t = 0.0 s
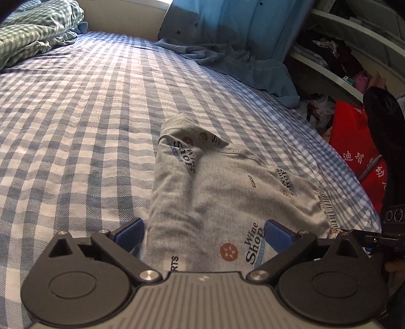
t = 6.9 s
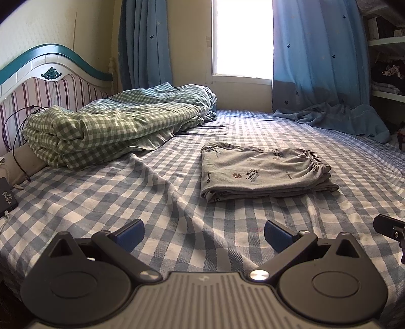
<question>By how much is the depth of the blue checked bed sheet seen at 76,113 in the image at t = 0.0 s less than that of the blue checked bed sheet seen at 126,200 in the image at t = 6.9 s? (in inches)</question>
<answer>3.3 inches</answer>
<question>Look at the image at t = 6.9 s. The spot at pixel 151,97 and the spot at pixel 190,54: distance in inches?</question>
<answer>Roughly 27.6 inches</answer>
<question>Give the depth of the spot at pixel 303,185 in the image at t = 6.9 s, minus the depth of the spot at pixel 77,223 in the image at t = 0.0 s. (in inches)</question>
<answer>6.8 inches</answer>
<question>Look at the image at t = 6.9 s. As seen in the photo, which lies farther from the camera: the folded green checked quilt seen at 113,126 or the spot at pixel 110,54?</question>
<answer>The spot at pixel 110,54</answer>
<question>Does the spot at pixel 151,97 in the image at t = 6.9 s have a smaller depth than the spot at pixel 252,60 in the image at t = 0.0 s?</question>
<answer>Yes</answer>
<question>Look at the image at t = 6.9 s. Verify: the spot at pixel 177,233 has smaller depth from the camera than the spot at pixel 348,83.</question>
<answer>Yes</answer>
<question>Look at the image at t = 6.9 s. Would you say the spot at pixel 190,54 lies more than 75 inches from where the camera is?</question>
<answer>No</answer>
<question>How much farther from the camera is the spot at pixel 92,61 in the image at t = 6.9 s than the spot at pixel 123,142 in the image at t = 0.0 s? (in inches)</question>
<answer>32.9 inches</answer>
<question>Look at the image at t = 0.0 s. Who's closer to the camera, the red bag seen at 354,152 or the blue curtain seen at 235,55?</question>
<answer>The red bag</answer>
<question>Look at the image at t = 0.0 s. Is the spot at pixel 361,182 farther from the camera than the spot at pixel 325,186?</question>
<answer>Yes</answer>
